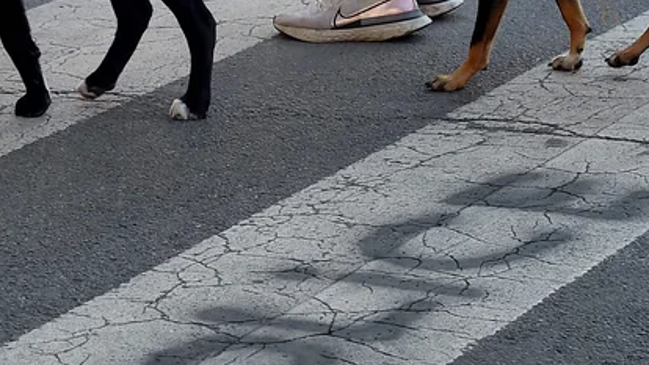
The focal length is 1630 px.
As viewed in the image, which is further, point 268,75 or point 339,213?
point 268,75

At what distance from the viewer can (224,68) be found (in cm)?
549

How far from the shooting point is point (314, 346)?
3.47 meters

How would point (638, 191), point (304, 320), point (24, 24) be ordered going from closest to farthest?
point (304, 320) < point (638, 191) < point (24, 24)

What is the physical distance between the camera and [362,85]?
529cm

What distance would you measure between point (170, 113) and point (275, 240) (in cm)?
108

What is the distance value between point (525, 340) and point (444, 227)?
672 millimetres

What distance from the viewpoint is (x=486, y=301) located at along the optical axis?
12.0 feet

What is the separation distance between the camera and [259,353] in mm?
3445

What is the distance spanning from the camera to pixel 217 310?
12.0 ft

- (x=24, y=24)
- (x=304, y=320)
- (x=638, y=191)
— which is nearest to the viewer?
(x=304, y=320)

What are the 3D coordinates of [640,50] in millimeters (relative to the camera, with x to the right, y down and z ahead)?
(1011, -423, 5266)

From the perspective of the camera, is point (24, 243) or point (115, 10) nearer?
point (24, 243)

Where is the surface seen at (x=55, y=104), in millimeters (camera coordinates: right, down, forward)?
(-866, -252, 5213)

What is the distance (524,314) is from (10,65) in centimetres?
263

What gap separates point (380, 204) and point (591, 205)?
54 centimetres

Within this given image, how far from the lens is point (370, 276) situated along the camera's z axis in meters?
3.82

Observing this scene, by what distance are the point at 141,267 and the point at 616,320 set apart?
1140 millimetres

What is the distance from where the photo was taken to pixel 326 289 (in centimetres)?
376

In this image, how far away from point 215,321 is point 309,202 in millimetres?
773

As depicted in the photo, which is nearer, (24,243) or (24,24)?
(24,243)

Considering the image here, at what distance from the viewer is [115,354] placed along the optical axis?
346cm

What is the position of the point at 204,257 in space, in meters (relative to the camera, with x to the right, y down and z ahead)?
(-0.29, 0.18, 3.97)
